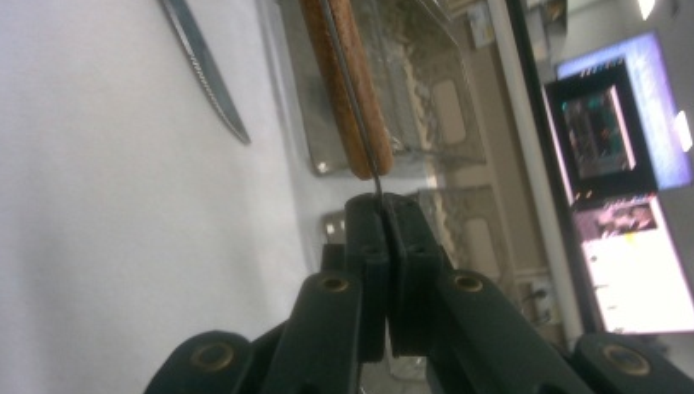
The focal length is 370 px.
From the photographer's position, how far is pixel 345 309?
6.3 centimetres

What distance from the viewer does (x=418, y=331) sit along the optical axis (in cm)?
7.9

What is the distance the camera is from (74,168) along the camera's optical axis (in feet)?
0.466

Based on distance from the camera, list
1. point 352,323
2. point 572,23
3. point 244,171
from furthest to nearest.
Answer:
point 572,23 > point 244,171 > point 352,323

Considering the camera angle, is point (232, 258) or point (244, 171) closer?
point (232, 258)

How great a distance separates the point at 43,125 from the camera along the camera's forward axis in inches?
5.36

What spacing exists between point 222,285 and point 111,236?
59 mm

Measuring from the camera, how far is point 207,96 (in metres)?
0.206

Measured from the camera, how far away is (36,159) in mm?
132

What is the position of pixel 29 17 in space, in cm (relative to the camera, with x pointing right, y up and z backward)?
(-12.1, 6.8, -14.0)

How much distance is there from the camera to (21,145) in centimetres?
12.9

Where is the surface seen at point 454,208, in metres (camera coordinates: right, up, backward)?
(0.137, -0.015, -0.472)

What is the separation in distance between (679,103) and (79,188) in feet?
13.893

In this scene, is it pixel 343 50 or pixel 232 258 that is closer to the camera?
pixel 343 50

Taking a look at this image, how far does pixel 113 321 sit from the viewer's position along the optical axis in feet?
0.466

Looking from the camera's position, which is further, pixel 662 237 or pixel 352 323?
pixel 662 237

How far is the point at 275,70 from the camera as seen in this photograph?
0.262m

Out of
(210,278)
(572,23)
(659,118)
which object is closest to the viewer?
(210,278)

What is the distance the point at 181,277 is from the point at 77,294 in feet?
0.139

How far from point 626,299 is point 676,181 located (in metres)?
1.906

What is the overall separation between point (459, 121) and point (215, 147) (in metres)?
0.345

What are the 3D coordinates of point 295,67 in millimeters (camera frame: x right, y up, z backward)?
(-38, 96, -273)

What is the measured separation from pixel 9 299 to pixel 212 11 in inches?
7.11
